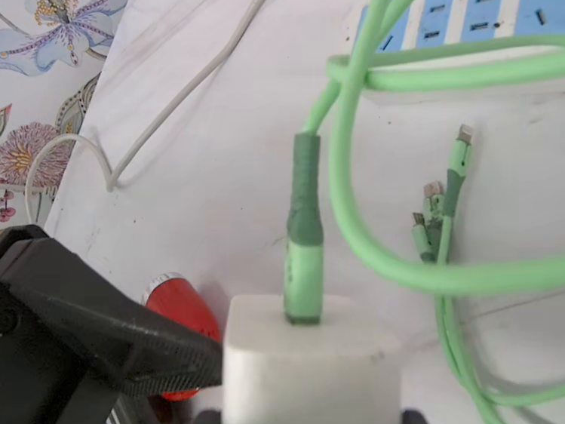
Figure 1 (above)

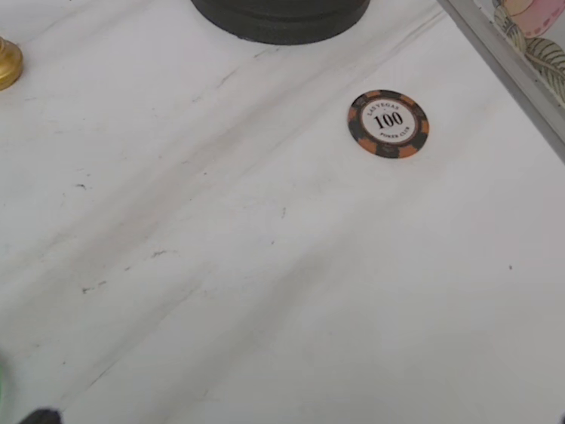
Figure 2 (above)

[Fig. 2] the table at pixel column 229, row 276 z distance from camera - 20.4 centimetres
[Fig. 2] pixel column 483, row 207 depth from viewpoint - 22.6 centimetres
